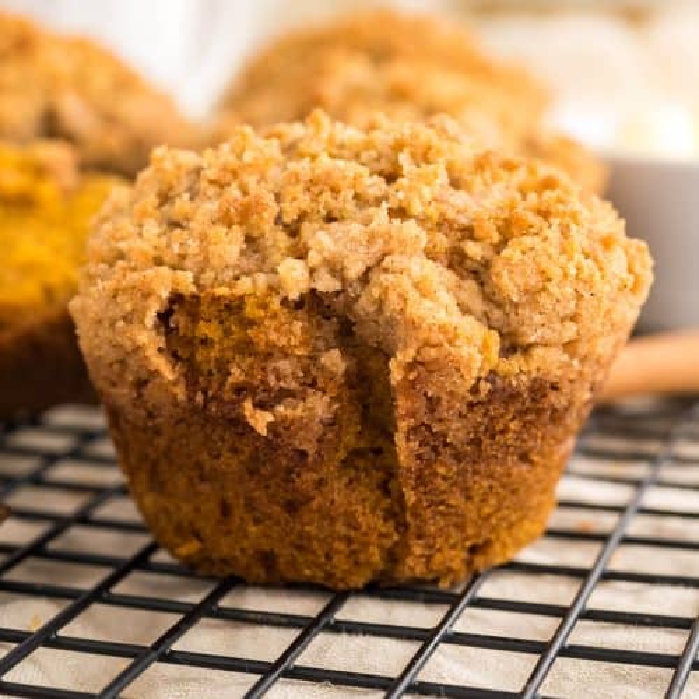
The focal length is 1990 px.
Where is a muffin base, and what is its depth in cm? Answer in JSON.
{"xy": [354, 495], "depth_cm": 26.9}
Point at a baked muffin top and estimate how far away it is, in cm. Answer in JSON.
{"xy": [365, 250], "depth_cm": 25.6}
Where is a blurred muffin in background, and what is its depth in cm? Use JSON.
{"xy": [401, 85], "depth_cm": 36.1}
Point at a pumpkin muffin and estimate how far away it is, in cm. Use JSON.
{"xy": [352, 347], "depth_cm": 26.0}
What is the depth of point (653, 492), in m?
0.319
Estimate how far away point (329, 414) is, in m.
0.262
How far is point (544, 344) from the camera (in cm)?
26.1
